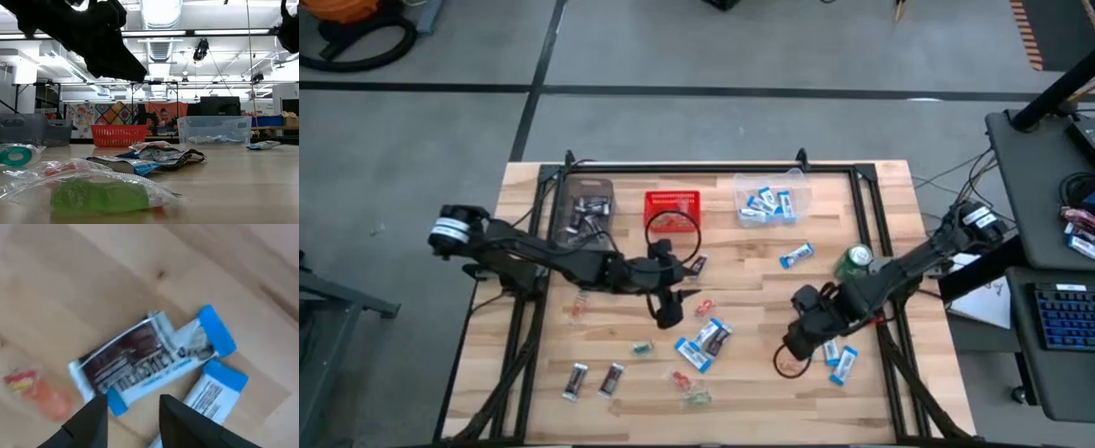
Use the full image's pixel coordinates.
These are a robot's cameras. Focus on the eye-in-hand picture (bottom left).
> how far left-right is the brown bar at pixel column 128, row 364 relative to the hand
left by 0.2 cm
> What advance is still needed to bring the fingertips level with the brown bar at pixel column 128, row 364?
6.4 cm
